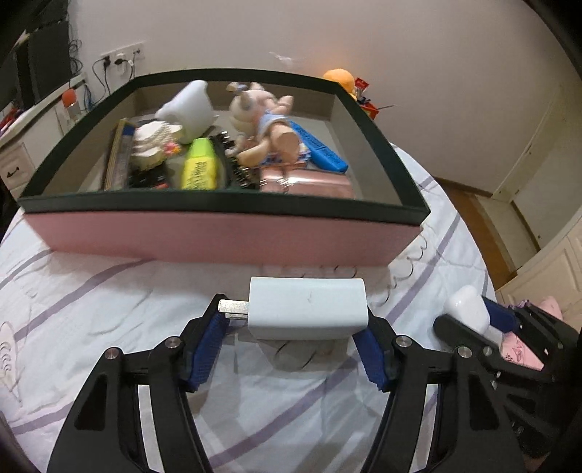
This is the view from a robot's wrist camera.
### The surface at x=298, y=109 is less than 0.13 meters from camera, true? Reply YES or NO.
NO.

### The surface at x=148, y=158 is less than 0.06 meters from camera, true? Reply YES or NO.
NO.

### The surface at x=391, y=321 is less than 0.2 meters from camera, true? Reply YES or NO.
YES.

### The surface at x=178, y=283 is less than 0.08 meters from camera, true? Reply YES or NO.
NO.

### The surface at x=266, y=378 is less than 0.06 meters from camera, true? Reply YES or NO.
NO.

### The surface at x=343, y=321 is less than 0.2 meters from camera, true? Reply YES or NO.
YES.

